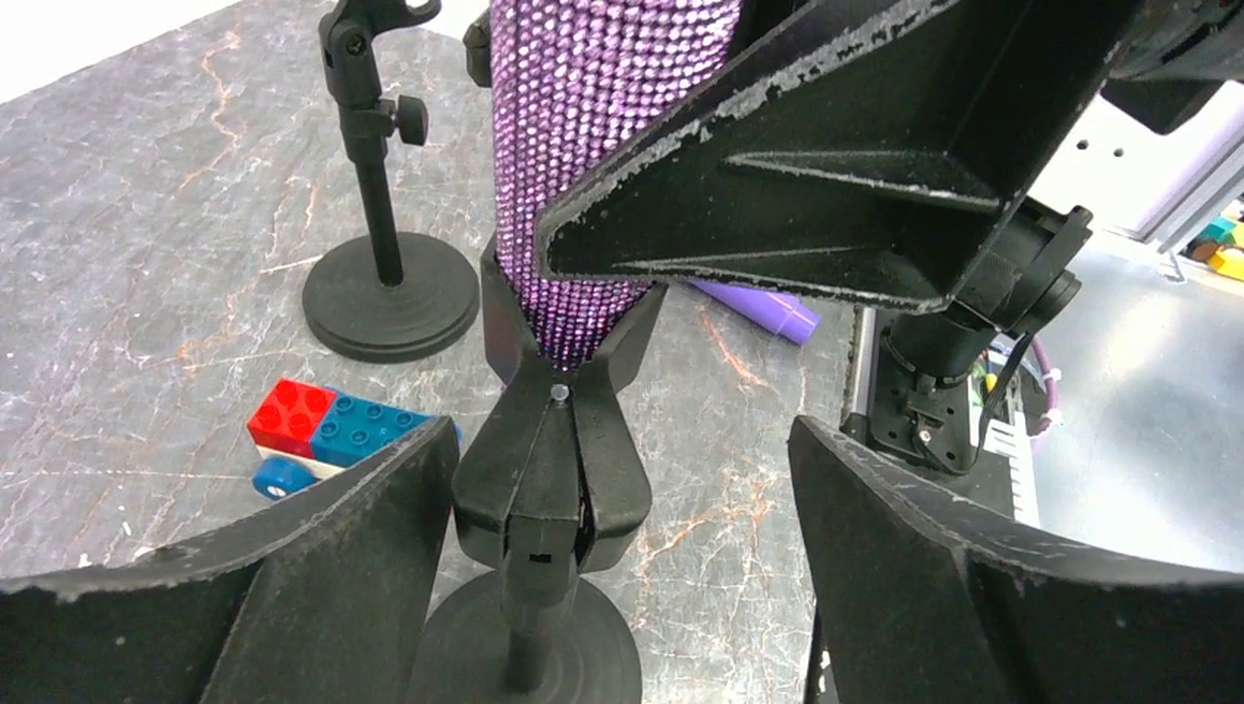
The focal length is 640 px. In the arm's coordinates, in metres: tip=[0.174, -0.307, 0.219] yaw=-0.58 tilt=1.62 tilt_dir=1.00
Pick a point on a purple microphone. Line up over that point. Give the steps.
Purple microphone: at (597, 59)
Where the gripper would land: (623, 433)
Gap right in the picture ≈ -0.014 m
Gap up in the picture ≈ 0.008 m
Picture right, in the arm's axes = (cos(yaw), sin(yaw)) = (cos(-0.58), sin(-0.58)) = (0.836, -0.548)
Picture up, in the arm's axes = (-sin(yaw), cos(yaw)) = (0.548, 0.836)
Move = gap right × picture right + gap up × picture up = -0.014 × (0.836, -0.548) + 0.008 × (0.548, 0.836) = (-0.007, 0.014) m
Target = tip + move = (0.174, -0.307) + (-0.007, 0.014) = (0.167, -0.293) m
Length of the move = √((-0.007)² + 0.014²) = 0.016 m
Lined up before moving (within 0.02 m)? 0.016 < 0.02, so yes
